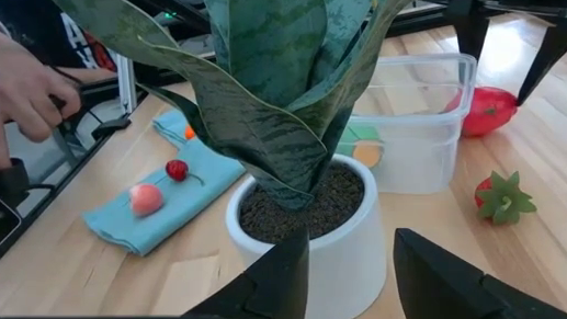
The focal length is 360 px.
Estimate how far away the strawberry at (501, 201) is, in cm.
26.8
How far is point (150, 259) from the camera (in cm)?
31.3
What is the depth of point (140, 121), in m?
0.593
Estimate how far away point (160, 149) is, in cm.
48.7
